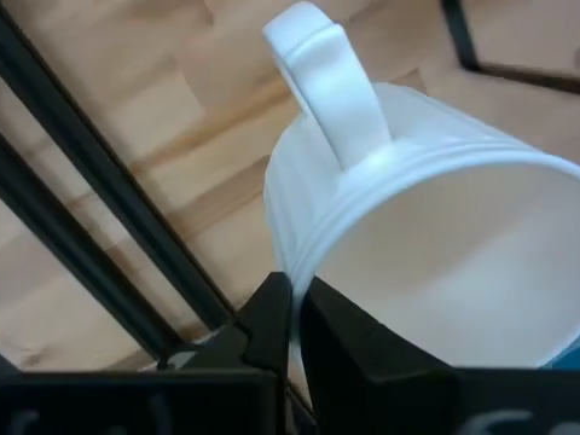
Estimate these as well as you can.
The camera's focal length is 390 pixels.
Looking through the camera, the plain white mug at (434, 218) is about 14.0 centimeters away.
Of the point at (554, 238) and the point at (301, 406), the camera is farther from the point at (301, 406).
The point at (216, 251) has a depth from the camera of 29.7 centimeters.
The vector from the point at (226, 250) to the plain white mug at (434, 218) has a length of 18.8 centimeters.
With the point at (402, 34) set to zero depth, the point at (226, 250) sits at 4.1 centimeters.
